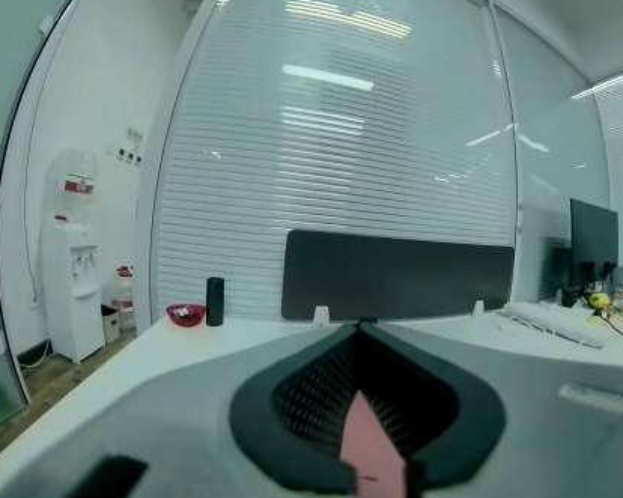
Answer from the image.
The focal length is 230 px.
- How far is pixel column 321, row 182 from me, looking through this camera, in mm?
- 600 mm
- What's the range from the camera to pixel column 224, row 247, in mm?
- 599 mm
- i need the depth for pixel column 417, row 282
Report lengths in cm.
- 60.9 cm
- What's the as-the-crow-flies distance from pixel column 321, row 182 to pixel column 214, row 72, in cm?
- 46.6 cm
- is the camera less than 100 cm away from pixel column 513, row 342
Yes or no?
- yes
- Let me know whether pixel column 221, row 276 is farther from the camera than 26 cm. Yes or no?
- yes
